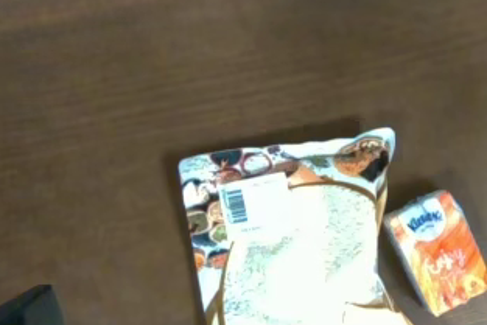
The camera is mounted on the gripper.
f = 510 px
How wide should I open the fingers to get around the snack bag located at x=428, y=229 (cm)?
5.1 cm
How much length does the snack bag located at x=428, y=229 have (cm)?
7.7 cm
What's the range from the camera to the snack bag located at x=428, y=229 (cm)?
34.9 cm
